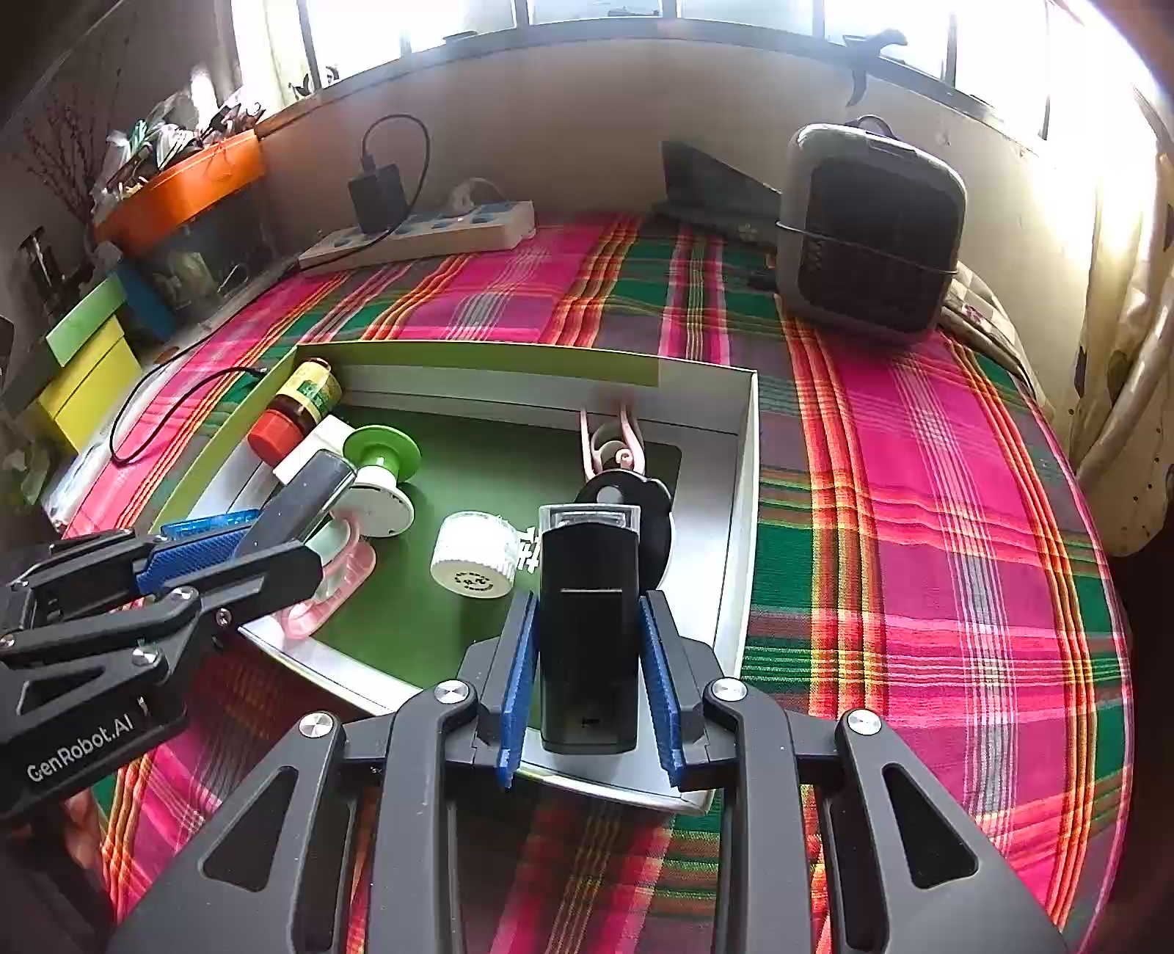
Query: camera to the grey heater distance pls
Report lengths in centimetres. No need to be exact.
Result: roughly 19 centimeters
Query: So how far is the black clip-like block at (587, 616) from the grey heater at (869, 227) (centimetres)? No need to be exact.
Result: roughly 26 centimeters
